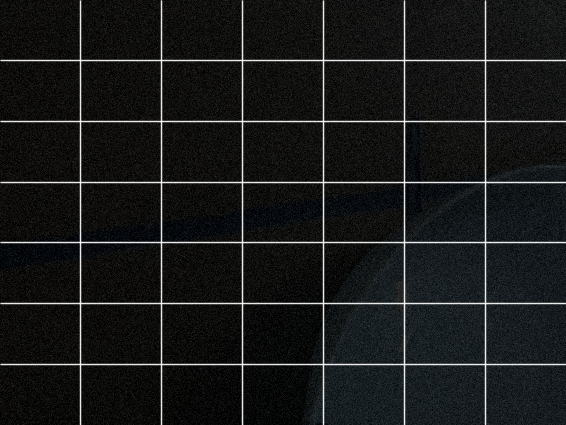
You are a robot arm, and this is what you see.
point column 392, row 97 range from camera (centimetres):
21.7
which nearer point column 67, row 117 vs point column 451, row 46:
point column 67, row 117
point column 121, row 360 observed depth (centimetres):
18.0
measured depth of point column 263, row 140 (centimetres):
19.5
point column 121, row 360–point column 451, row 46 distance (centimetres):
21.0
